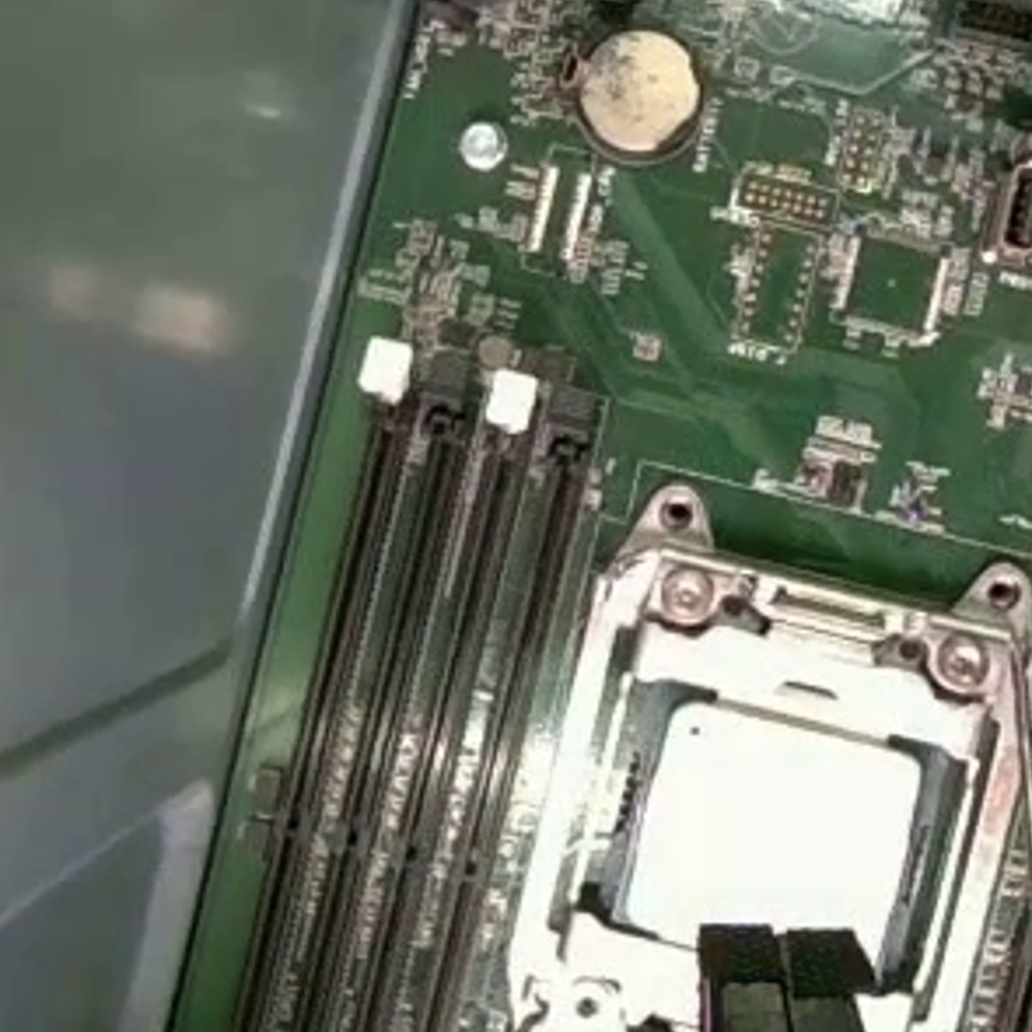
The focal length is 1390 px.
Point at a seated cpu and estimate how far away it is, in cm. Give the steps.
Location: (764, 816)
Edge pixels: (642, 809), (903, 875)
Apparent size = sqrt((903 - 642)^2 + (875 - 809)^2) = 269 px
True size ≈ 4.4 cm
Distance = focal length * true size / apparent size = 1390 * 4.4 / 269 = 22.7 cm
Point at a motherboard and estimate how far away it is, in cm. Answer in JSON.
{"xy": [956, 292], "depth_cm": 23.2}
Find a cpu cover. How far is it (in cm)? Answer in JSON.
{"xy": [823, 599], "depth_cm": 22.7}
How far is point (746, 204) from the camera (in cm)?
23.3
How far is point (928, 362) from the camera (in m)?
0.232
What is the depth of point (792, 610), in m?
0.225
